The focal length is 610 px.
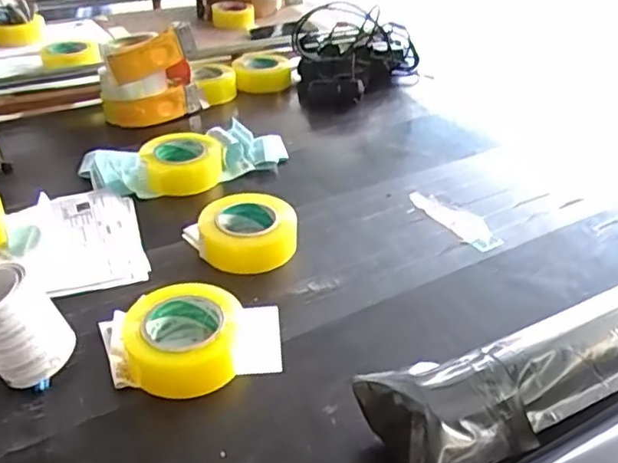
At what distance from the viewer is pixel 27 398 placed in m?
0.616

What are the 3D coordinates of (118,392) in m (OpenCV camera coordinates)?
(-0.193, 0.162, 0.617)

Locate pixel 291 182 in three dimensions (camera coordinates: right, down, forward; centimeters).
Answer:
(-2.9, -8.3, 101.5)

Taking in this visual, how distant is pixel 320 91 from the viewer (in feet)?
3.893

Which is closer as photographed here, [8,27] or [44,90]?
[44,90]

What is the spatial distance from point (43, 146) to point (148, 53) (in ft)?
0.792

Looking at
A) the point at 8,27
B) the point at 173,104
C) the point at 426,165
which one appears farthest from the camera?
the point at 8,27

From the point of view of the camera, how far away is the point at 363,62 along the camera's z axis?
1287 mm

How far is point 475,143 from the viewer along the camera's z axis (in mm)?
1101

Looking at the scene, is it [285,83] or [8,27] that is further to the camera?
[8,27]

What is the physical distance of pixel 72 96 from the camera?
51.03 inches

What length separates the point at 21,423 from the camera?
592mm

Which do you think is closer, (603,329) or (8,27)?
(603,329)

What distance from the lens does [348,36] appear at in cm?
142.6

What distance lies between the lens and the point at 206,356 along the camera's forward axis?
1.972ft

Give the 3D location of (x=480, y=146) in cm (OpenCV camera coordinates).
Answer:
(31.1, -15.4, 110.0)

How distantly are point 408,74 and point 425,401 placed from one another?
962 millimetres

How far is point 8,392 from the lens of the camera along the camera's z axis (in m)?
0.619

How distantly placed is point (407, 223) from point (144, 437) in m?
0.467

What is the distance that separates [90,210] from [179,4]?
4.484 ft

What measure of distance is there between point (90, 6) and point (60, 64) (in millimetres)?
557

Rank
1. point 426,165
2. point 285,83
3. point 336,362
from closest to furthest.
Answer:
1. point 336,362
2. point 426,165
3. point 285,83

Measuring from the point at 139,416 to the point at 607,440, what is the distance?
0.418 meters
